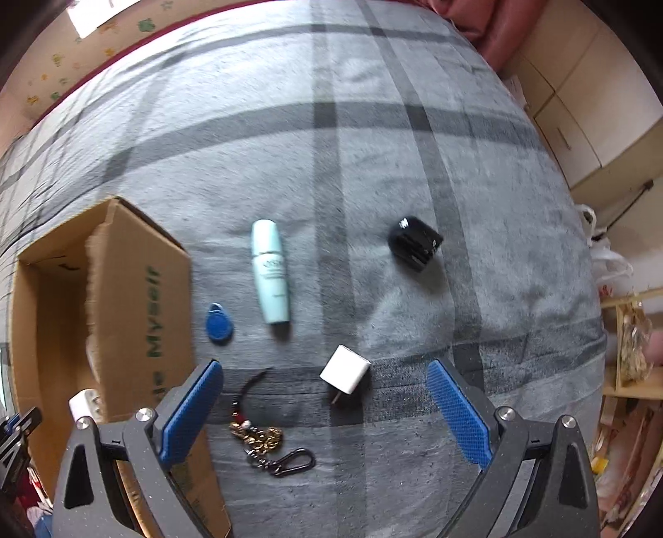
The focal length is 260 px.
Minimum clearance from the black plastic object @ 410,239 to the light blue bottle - 0.086 metres
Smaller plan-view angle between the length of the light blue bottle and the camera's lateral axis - 80°
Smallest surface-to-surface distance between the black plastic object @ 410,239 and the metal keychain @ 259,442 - 0.138 metres
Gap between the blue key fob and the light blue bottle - 0.032 metres
